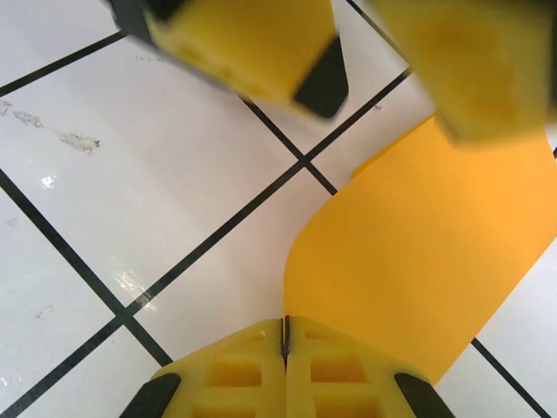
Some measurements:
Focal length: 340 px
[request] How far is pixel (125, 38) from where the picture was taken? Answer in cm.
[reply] Roughly 15.7cm.
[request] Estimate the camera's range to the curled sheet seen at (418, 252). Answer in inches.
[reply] Depth: 6.0in.
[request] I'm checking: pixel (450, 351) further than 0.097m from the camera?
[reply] Yes.
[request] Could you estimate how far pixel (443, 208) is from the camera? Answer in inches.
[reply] That's 6.4in.
